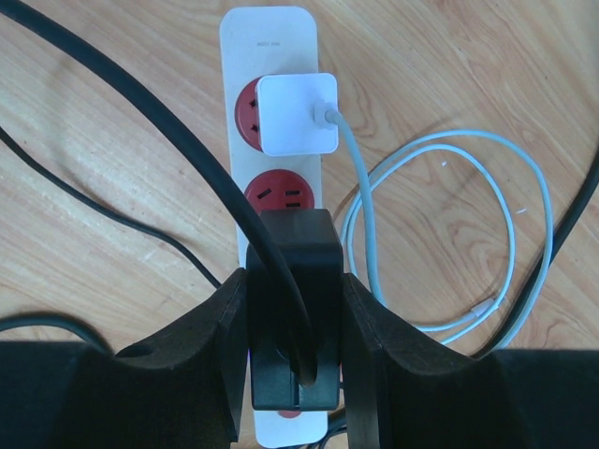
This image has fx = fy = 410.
Q: can you tell me if the black rectangular plug is down or up from the white square charger in the picture?
A: Down.
Q: Is the white square charger too wide for the fingers, given they open to 1 centimetre?
A: Yep.
